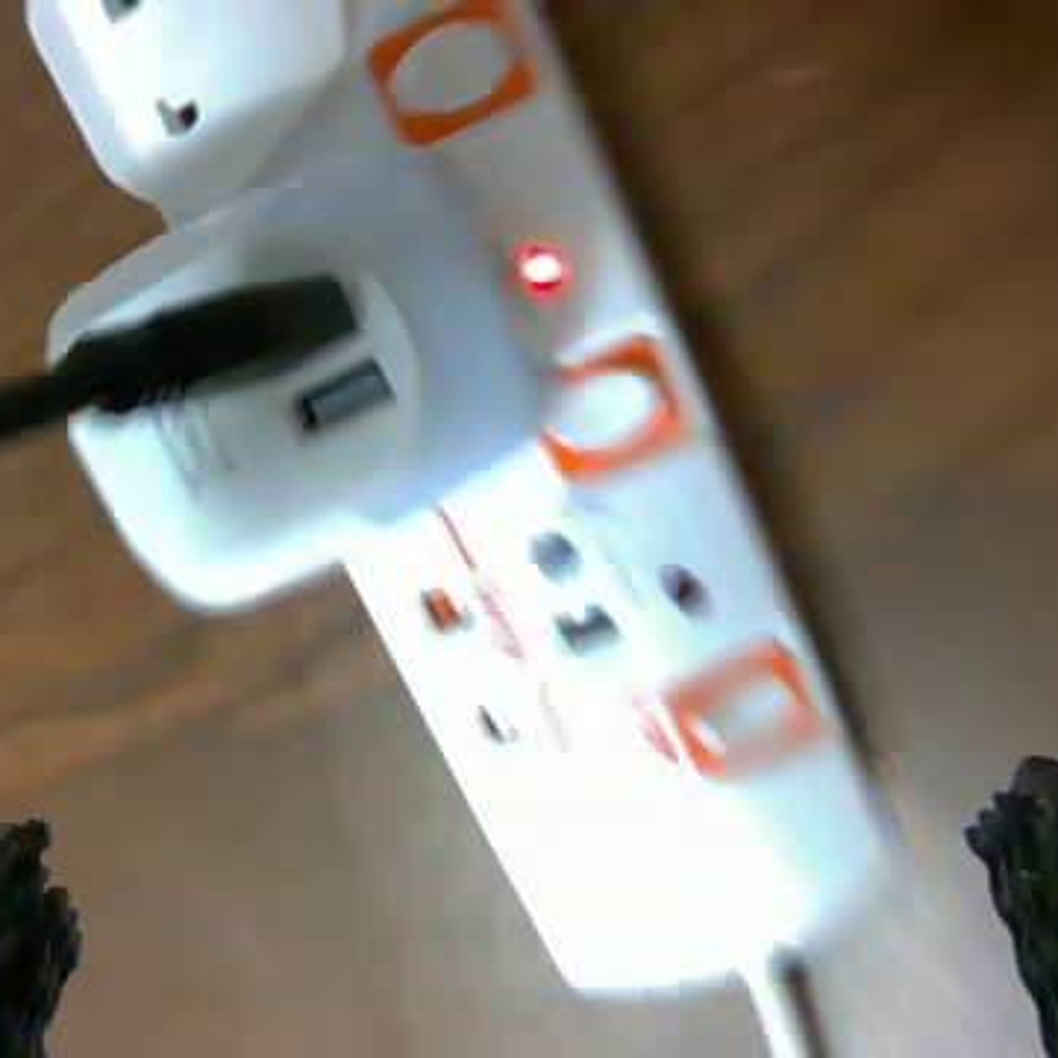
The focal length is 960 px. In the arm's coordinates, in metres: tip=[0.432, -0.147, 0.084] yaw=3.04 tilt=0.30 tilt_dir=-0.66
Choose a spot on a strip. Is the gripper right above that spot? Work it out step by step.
Strip: at (551, 504)
Where the gripper would land: (582, 639)
Error right in the image ≈ -0.005 m
Error up in the image ≈ 0.023 m
Image right, in the arm's axes = (cos(yaw), sin(yaw)) = (cos(3.04), sin(3.04)) = (-0.995, 0.101)
Image up, in the arm's axes = (-sin(yaw), cos(yaw)) = (-0.101, -0.995)
Move = error right * image right + error up * image up = -0.005 * (-0.995, 0.101) + 0.023 * (-0.101, -0.995) = (0.003, -0.023) m
New position = tip + move = (0.432, -0.147) + (0.003, -0.023) = (0.435, -0.170) m
Length of the move = sqrt(0.003^2 + (-0.023)^2) = 0.023 m
Lined up (within 0.02 m)? 0.023 >= 0.02, so no
